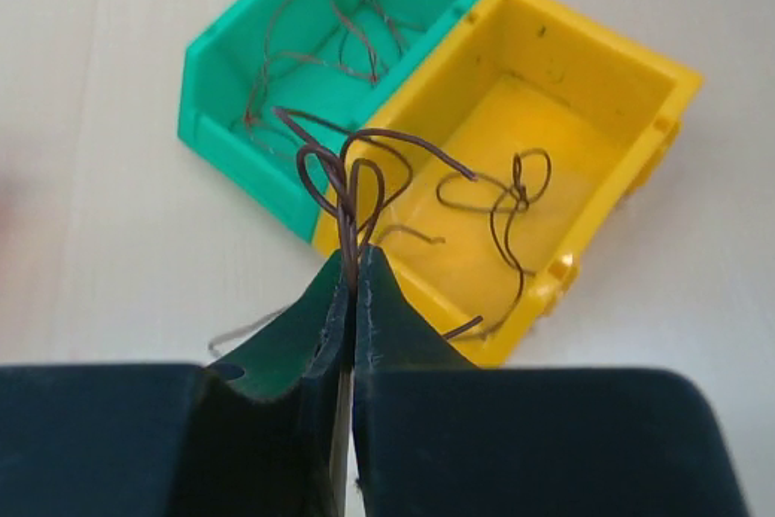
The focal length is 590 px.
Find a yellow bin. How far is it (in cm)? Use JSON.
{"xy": [528, 75], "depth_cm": 36.3}
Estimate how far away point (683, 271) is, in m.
0.32
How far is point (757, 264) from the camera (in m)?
0.32
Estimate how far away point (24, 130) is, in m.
0.43
